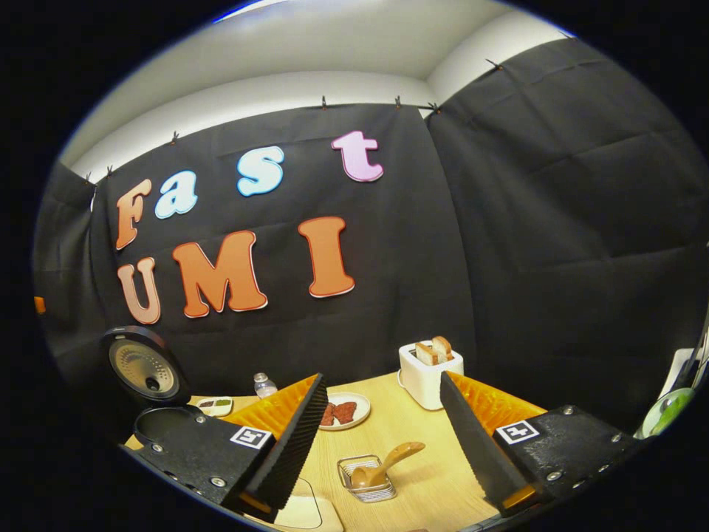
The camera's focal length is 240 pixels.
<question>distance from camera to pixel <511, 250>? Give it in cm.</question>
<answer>around 67.5 cm</answer>
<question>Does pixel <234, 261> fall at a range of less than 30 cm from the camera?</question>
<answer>no</answer>
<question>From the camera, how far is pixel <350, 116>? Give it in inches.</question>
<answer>around 34.0 in</answer>
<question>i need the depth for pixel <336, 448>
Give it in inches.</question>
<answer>around 15.4 in</answer>
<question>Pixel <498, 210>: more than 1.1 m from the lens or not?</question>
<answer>no</answer>
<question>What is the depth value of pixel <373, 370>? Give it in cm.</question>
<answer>around 81.9 cm</answer>
